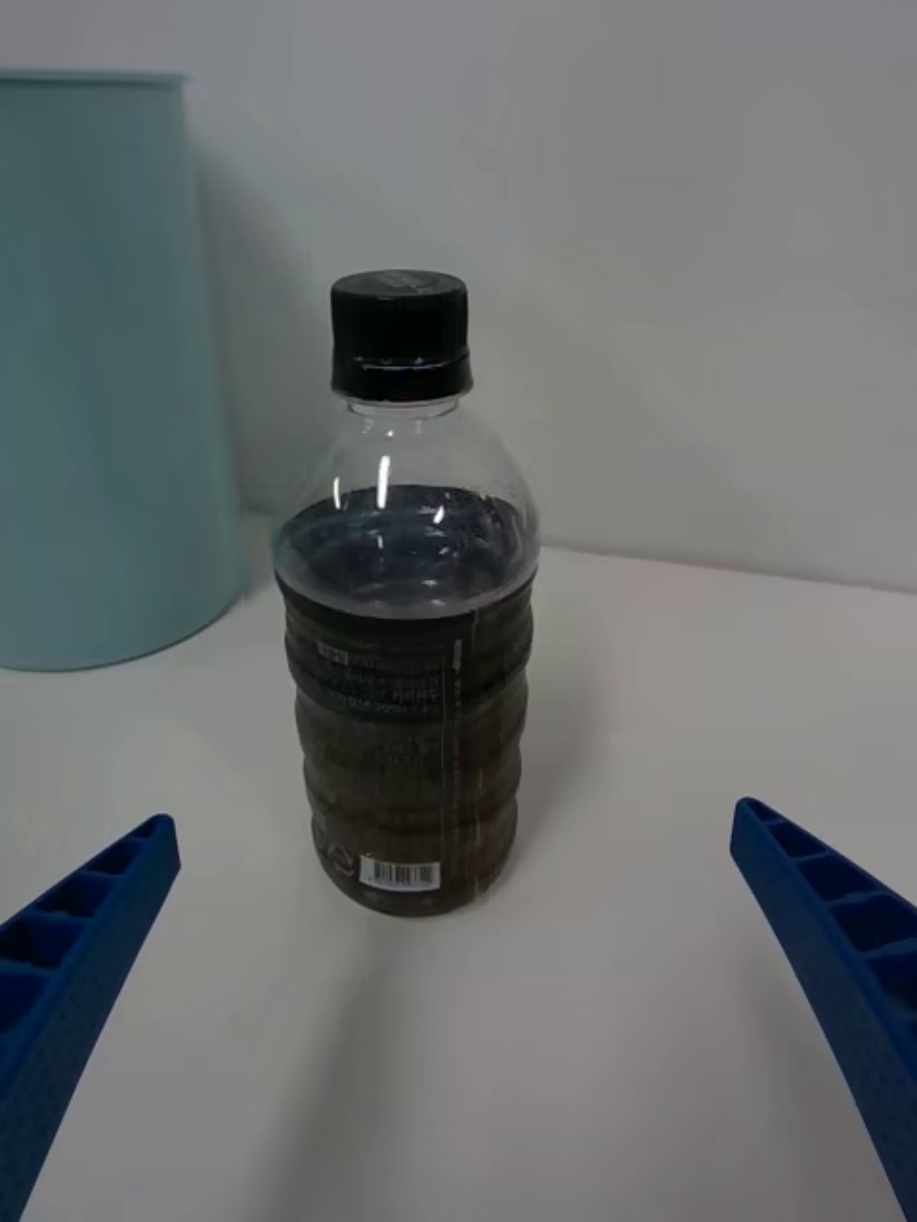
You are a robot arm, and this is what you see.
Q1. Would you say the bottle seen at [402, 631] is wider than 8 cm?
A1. No.

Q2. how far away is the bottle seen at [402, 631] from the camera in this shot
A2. 16.8 cm.

